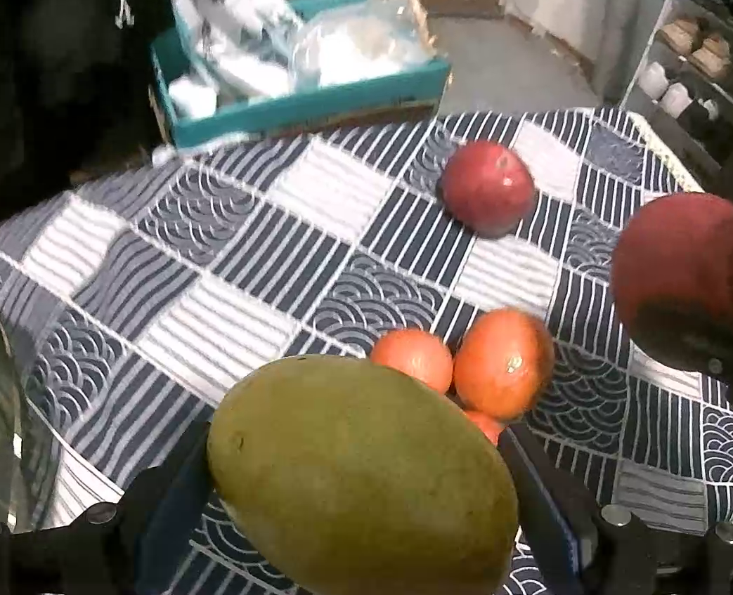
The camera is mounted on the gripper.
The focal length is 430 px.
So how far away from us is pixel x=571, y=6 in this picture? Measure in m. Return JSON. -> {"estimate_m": 1.268}
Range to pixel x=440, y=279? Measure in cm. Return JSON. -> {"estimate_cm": 30.1}
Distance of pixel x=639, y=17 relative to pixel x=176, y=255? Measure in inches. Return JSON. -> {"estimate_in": 59.5}
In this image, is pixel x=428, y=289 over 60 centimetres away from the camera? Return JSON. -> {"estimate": false}
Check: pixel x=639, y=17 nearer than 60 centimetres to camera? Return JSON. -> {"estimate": false}
